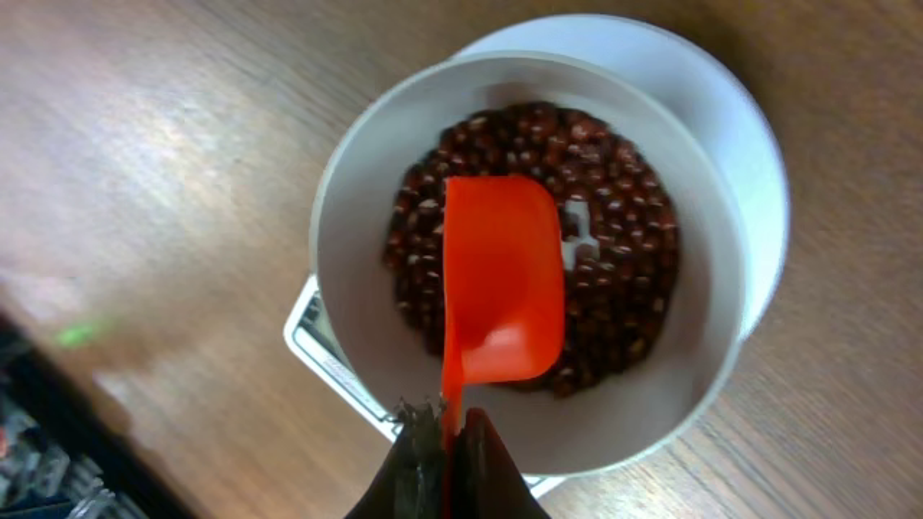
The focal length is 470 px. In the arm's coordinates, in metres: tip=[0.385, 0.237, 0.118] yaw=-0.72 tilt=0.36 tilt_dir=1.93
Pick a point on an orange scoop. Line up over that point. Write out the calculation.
Orange scoop: at (501, 231)
Spot straight below the gripper: (547, 267)
Offset right in the image ~ 0.000 m
Offset up in the image ~ 0.035 m
Image right, in the arm's axes = (cos(yaw), sin(yaw)) = (cos(-0.72), sin(-0.72)) = (0.752, -0.659)
Image up, in the arm's axes = (-sin(yaw), cos(yaw)) = (0.659, 0.752)
Move = offset right * image right + offset up * image up = 0.000 * (0.752, -0.659) + 0.035 * (0.659, 0.752) = (0.023, 0.026) m
Goal = tip + move = (0.385, 0.237) + (0.023, 0.026) = (0.408, 0.263) m
Length of the move = sqrt(0.023**2 + 0.026**2) = 0.035 m
Lined up to begin with (within 0.02 m)? 0.035 >= 0.02, so no
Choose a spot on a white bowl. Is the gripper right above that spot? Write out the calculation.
White bowl: at (574, 434)
Spot straight below the gripper: (547, 267)
Offset right in the image ~ 0.021 m
Offset up in the image ~ -0.033 m
Image right, in the arm's axes = (cos(yaw), sin(yaw)) = (cos(-0.72), sin(-0.72)) = (0.752, -0.659)
Image up, in the arm's axes = (-sin(yaw), cos(yaw)) = (0.659, 0.752)
Move = offset right * image right + offset up * image up = 0.021 * (0.752, -0.659) + (-0.033) * (0.659, 0.752) = (-0.006, -0.039) m
Goal = tip + move = (0.385, 0.237) + (-0.006, -0.039) = (0.379, 0.198) m
Length of the move = sqrt((-0.006)**2 + (-0.039)**2) = 0.039 m
Lined up (within 0.02 m)? 0.039 >= 0.02, so no
